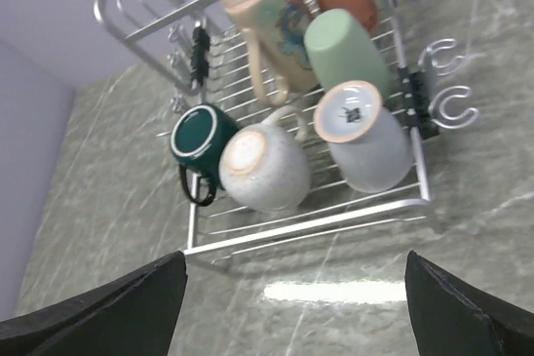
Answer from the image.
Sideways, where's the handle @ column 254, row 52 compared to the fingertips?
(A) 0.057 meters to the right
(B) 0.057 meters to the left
B
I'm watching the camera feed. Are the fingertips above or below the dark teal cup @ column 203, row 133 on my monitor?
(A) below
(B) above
A
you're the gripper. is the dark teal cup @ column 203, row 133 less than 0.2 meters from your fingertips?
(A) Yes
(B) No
B
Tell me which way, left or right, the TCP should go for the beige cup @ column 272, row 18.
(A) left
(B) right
A
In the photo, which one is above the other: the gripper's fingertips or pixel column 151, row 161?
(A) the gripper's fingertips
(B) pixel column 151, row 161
B
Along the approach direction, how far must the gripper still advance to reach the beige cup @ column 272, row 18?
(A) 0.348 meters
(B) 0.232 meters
A
